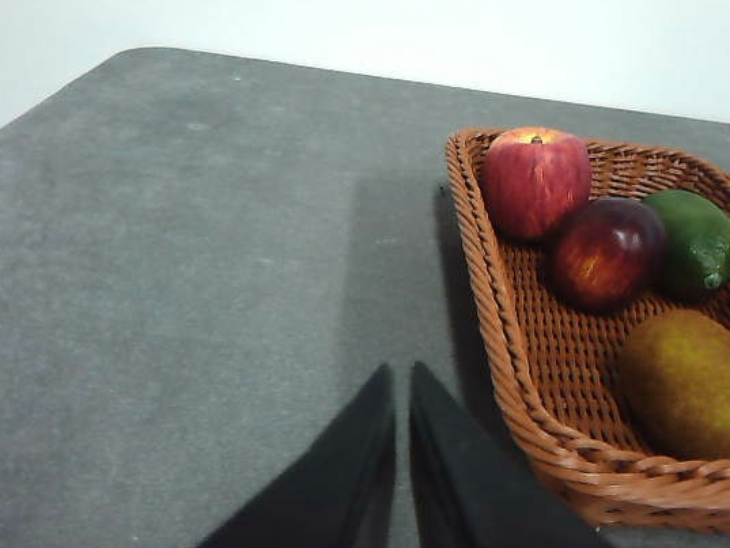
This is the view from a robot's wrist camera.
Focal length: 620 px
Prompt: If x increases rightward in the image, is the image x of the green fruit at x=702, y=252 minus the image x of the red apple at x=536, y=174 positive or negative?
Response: positive

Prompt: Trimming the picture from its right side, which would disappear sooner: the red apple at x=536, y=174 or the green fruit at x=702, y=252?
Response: the green fruit

